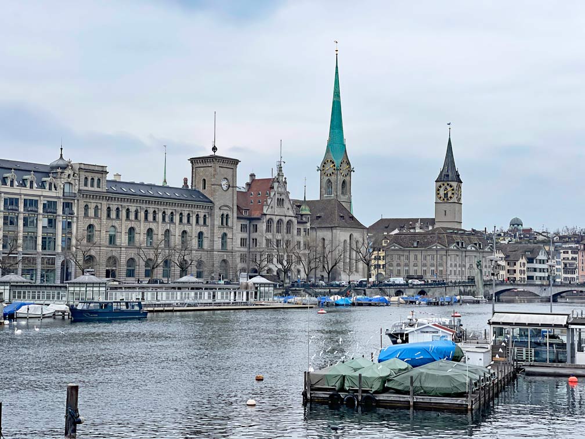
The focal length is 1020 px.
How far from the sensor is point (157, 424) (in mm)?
50469

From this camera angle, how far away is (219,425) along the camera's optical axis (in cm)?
5044

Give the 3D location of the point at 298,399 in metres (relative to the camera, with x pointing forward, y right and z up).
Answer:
(57.66, 0.34, -10.13)

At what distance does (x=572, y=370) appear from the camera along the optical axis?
213ft

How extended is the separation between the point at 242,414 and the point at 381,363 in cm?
872

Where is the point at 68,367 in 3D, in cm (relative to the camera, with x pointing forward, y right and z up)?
(7131, -1561, -1031)

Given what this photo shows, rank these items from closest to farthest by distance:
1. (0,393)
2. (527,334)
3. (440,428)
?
(440,428) < (0,393) < (527,334)

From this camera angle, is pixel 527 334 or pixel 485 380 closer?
pixel 485 380

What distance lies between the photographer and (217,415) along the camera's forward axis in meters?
53.2

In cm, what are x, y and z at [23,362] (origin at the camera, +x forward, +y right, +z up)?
(7356, -1936, -1030)

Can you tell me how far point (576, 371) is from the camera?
64.7 m

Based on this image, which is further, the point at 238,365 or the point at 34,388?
the point at 238,365

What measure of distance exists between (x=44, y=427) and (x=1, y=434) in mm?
5032

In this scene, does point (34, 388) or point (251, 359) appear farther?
point (251, 359)

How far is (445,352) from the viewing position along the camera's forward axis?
211ft

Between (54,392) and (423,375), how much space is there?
2173cm

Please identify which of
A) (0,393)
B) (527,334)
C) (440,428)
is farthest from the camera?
(527,334)

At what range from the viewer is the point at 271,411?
177 ft

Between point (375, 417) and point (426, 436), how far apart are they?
458cm

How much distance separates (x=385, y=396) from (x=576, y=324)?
1761 centimetres

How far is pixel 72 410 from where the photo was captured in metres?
47.2

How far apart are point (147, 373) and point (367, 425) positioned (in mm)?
23298

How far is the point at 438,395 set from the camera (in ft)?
174
